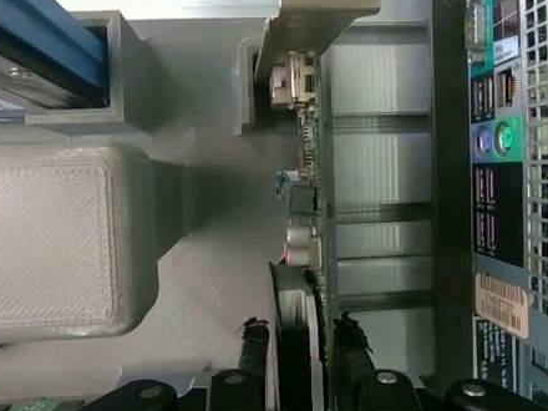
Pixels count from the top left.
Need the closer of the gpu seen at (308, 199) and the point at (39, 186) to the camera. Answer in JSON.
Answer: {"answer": "point at (39, 186)"}
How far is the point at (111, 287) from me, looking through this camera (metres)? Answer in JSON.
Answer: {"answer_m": 0.068}
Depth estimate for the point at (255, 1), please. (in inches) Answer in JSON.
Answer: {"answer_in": 8.2}
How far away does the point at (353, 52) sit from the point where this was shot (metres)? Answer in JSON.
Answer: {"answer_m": 0.213}
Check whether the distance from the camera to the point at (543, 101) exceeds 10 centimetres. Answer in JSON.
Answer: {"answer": true}
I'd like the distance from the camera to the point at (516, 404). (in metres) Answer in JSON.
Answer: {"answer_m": 0.094}
